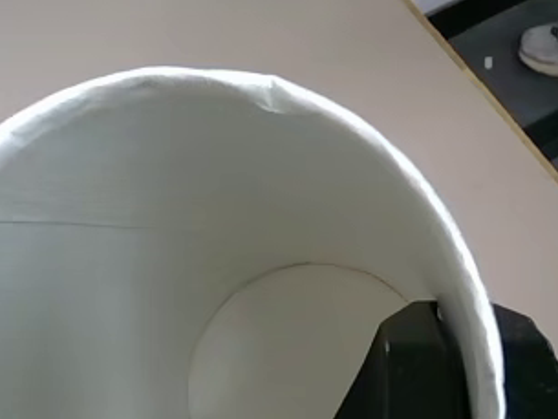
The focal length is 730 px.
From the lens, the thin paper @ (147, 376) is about 127mm away.
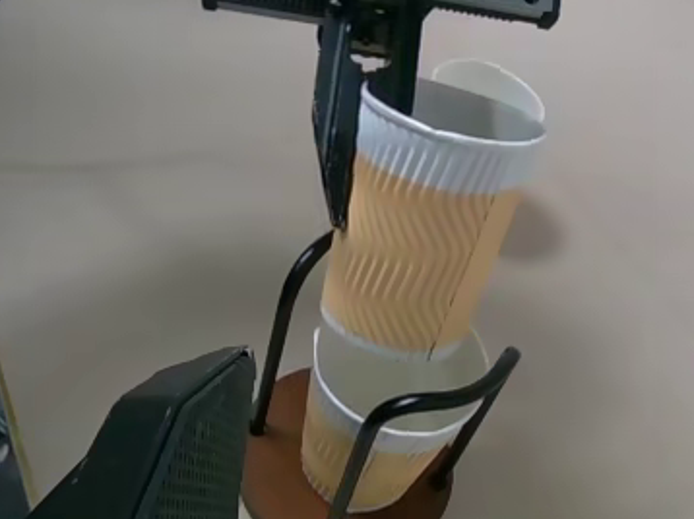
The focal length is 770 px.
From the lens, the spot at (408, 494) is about 363mm away.
